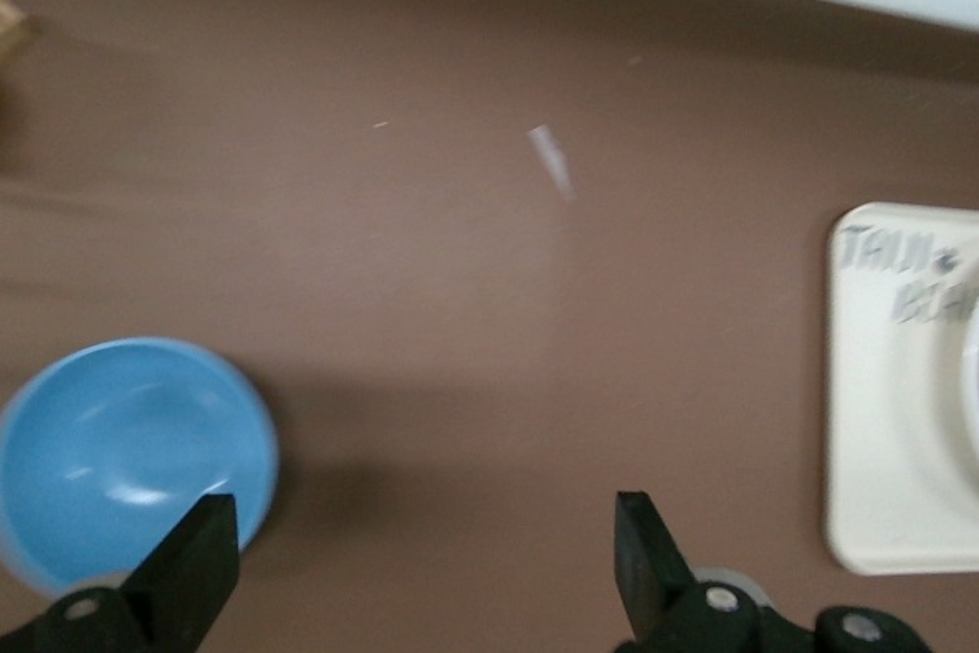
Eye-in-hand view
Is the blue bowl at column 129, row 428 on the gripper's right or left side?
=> left
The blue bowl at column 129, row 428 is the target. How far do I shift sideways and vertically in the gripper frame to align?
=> 180 millimeters left, 47 millimeters down
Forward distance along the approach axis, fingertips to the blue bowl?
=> 189 millimeters
